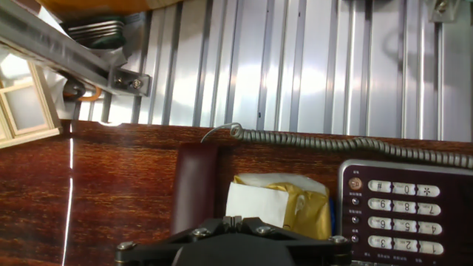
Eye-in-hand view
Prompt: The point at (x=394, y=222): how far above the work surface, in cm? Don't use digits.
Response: four centimetres

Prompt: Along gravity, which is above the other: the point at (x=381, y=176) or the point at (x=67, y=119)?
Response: the point at (x=381, y=176)

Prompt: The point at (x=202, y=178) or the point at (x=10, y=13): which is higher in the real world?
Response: the point at (x=10, y=13)

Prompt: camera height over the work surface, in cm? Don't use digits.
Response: thirty-nine centimetres

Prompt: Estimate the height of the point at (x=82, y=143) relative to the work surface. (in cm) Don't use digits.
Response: zero centimetres

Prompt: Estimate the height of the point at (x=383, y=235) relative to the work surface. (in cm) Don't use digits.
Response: four centimetres

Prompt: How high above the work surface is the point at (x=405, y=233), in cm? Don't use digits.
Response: four centimetres

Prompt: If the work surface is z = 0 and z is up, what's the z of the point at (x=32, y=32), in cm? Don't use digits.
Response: sixteen centimetres

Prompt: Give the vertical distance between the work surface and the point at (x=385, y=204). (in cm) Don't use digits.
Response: four centimetres

